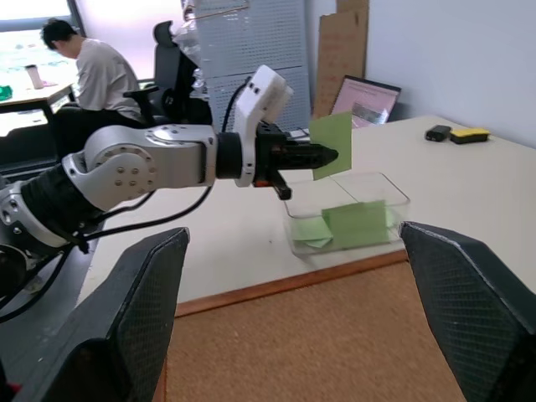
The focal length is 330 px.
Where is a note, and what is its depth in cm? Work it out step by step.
Location: (358, 225)
Endpoints: (329, 228), (386, 221)
Apparent size = √((386 − 329)² + (228 − 221)²) = 57 px
Physical size ≈ 6.9 cm
Depth = focal length × physical size / apparent size = 330 × 6.9 / 57 = 39.9 cm
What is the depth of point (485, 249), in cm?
7.3
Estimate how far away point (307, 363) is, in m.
0.263
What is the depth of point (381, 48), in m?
0.959
